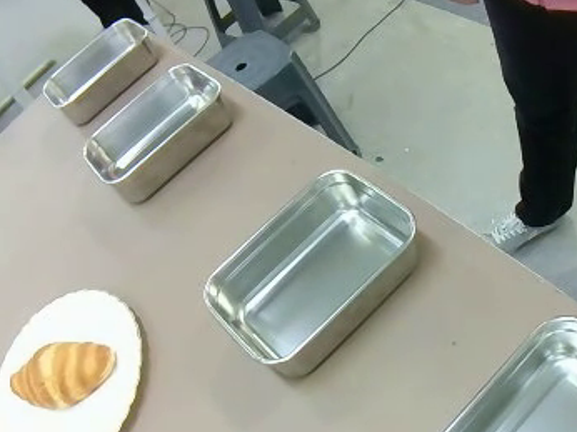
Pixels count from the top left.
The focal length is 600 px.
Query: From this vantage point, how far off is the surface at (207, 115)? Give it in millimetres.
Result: 730
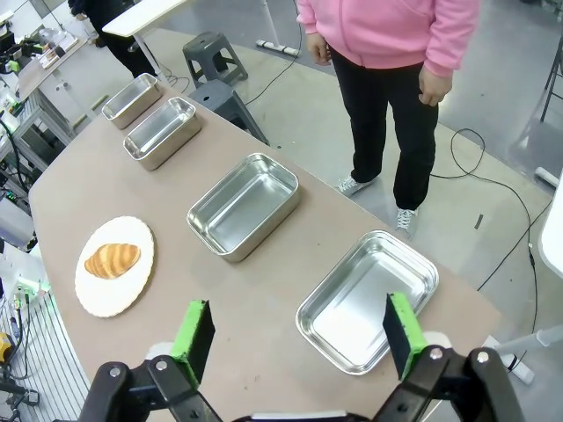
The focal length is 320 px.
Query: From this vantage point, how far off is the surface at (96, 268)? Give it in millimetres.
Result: 568
